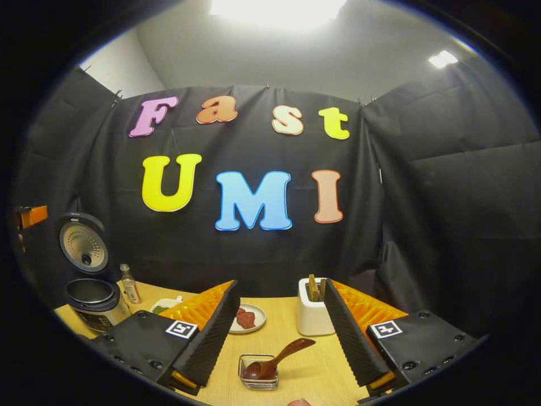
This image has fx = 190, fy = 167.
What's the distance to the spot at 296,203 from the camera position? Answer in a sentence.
The estimated depth of the spot at 296,203 from the camera is 0.905 m.

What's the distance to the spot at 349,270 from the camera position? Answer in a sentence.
The estimated depth of the spot at 349,270 from the camera is 0.903 m.

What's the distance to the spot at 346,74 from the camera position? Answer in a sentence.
The estimated depth of the spot at 346,74 from the camera is 1.227 m.

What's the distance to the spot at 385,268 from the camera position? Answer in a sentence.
The estimated depth of the spot at 385,268 from the camera is 0.776 m.

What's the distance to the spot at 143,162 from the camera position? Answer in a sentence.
The estimated depth of the spot at 143,162 from the camera is 0.791 m.

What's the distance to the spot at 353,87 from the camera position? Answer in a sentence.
The estimated depth of the spot at 353,87 from the camera is 1.251 m.

